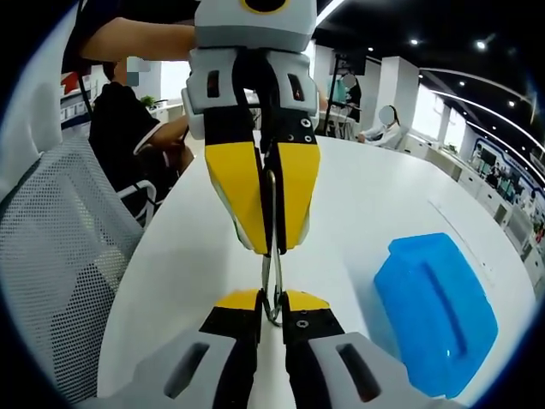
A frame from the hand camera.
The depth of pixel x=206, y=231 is 0.203 m.
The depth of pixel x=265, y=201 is 0.072 m.
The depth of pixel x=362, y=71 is 1.233 m.
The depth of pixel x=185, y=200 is 0.252 m.
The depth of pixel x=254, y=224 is 0.071 m.
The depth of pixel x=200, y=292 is 0.139 m.
